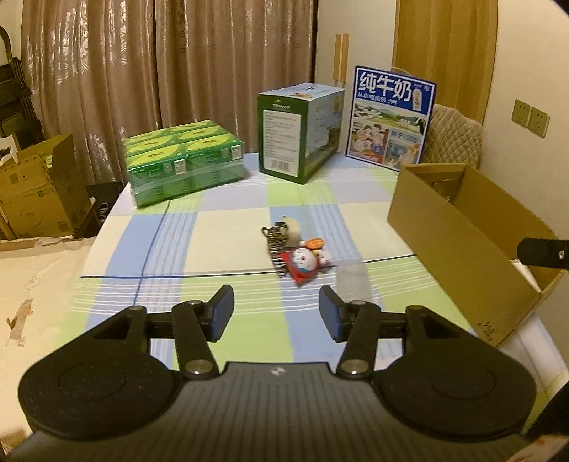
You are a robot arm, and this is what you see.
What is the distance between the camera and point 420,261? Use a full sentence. The z-distance from the camera to point 420,261 is 0.423m.
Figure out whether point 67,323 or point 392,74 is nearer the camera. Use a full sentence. Comparing point 392,74 with point 67,323, the nearer to the camera is point 67,323.
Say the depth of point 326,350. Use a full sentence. The range from the camera to point 326,350 is 0.298m.
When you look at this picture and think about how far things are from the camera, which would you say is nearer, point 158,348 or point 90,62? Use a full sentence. Comparing point 158,348 with point 90,62, the nearer to the camera is point 158,348.
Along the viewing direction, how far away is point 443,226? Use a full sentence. The range from the camera to point 443,226 is 0.352m.
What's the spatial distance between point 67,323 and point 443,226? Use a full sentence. Measured in 3D, the distance from point 67,323 to point 443,226 is 0.597m.
